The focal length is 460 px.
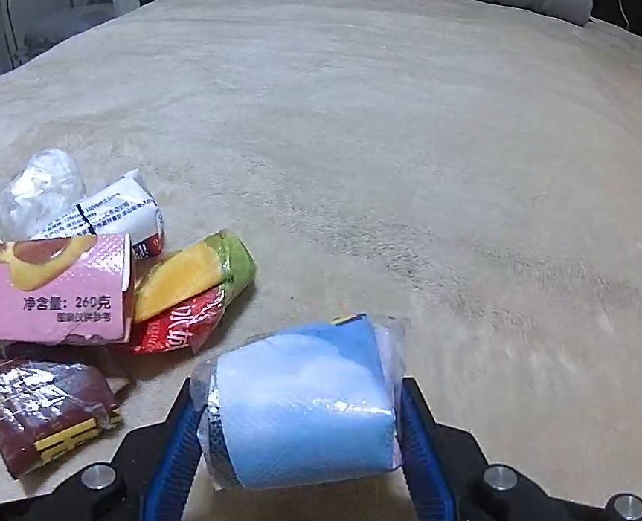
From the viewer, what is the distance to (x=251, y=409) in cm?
9.2

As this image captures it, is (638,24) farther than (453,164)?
Yes

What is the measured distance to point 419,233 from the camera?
0.766 ft

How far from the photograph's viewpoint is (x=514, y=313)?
0.195 metres

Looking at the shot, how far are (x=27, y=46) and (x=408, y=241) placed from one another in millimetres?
1494

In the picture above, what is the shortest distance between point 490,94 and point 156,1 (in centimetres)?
80.6

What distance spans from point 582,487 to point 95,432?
0.178 meters

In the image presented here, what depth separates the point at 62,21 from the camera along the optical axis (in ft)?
3.707

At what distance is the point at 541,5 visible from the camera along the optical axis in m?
1.023

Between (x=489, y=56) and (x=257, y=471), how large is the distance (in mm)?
562

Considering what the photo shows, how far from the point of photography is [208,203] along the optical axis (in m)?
0.245

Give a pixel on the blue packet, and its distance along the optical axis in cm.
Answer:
(306,408), 9.2 cm

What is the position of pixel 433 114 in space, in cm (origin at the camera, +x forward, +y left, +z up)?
(34.3, -9.0, 11.6)

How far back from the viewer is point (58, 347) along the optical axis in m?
0.147

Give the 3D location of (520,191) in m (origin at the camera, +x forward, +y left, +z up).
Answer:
(0.266, -0.125, 0.044)

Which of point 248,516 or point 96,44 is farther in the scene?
point 96,44

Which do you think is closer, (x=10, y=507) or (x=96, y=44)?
(x=10, y=507)

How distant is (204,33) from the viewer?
0.547 meters
